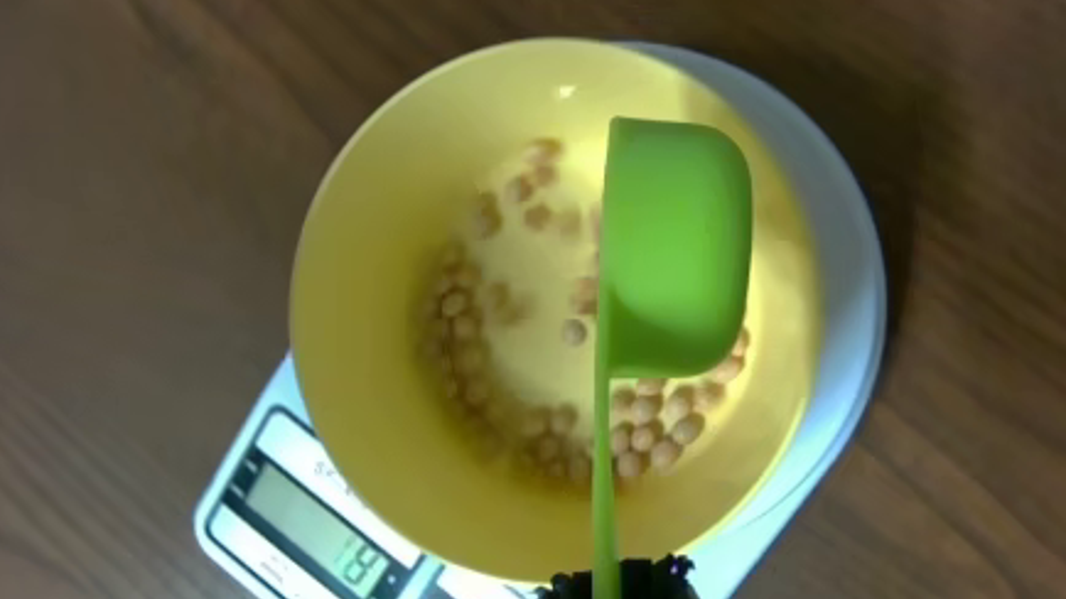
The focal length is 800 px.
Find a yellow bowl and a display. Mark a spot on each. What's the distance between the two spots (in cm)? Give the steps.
Yellow bowl: pixel (531, 89), depth ~ 18.6 cm
Display: pixel (308, 524), depth ~ 25.4 cm
Difference in the image plane ~ 13.8 cm
Depth difference = 25.4 - 18.6 = 6.8 cm
Total distance = sqrt(difference in the image plane**2 + depth difference**2) = sqrt(13.8**2 + 6.8**2) = 15.4 cm
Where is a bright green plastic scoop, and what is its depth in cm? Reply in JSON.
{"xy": [679, 180], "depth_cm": 12.3}
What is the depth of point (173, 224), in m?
0.280
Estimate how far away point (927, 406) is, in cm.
23.9
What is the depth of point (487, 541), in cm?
18.7
